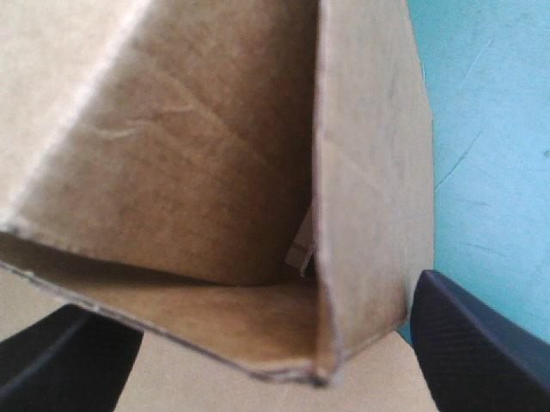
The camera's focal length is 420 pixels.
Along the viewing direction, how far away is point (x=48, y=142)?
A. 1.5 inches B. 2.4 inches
B
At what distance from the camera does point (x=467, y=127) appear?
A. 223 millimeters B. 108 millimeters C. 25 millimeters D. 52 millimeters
A
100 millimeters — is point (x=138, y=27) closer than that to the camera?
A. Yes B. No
A
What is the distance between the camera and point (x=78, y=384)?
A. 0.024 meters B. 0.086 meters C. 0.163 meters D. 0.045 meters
B
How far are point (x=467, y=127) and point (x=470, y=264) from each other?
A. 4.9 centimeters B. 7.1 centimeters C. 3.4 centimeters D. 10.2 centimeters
B
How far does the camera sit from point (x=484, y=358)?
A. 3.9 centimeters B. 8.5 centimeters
B
